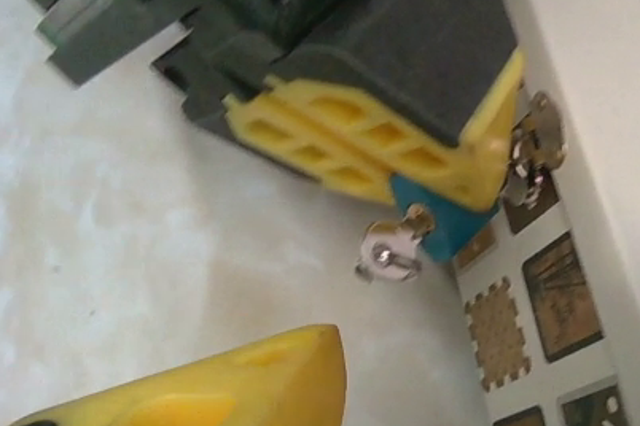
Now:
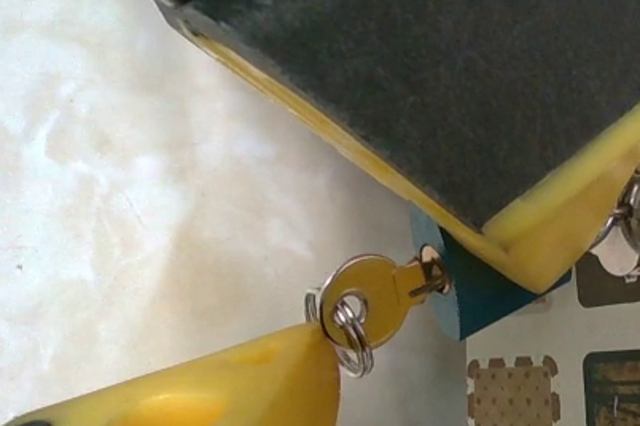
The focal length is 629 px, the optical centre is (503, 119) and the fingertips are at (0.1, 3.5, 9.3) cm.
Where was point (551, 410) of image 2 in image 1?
[513, 310]
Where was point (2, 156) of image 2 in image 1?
[60, 230]
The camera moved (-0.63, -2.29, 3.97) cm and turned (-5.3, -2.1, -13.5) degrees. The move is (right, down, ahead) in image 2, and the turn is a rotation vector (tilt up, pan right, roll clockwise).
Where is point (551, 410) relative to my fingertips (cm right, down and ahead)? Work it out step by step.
Same point in image 1: (513, 310)
Lens distortion: small
With the camera's turn undone = (513, 310) rotated by (5.3, 2.1, 13.5) degrees = (498, 248)
Shift in y = 248 - 410 = -162 px
Pixels from centre = 248 - 119 = 129 px
Depth = (focal length × move down - pixels from centre × move ahead) / shift = (629 × (-2.29) - 129 × 3.97) / (-162) = (-1440.41 - 512.13) / (-162) = -1952.54 / (-162) = 12.1 cm
Right of the camera = (x - centre x) × depth / focal length = (551 - 503) × 12.1 / 629 = 0.9 cm
Down from the camera = (y - centre y) × depth / focal length = (410 - 119) × 12.1 / 629 = 5.6 cm
Offset = (right, down, depth) - fingertips = (0.9, 5.6, 12.1) - (0.1, 3.5, 9.3) = (0.8, 2.1, 2.8) cm
Between the fingers? no
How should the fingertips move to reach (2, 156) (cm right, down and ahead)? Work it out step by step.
Same point in image 1: (60, 230)
Lens distortion: small
With the camera's turn undone = (60, 230) rotated by (5.3, 2.1, 13.5) degrees = (89, 69)
Shift in x = 89 - 2 = 87 px
Pixels from centre = 89 - 503 = -414 px
Depth = (focal length × move right - pixels from centre × move ahead) / shift = (629 × (-0.63) - (-414) × 3.97) / 87 = (-396.27 - (-1643.58)) / 87 = 1247.31 / 87 = 14.3 cm
Right of the camera ≈ -11.6 cm
Down from the camera ≈ 0.9 cm
Offset = (right, down, depth) - fingertips = (-11.6, 0.9, 14.3) - (0.1, 3.5, 9.3) = (-11.7, -2.6, 5.0) cm
Between the fingers? no
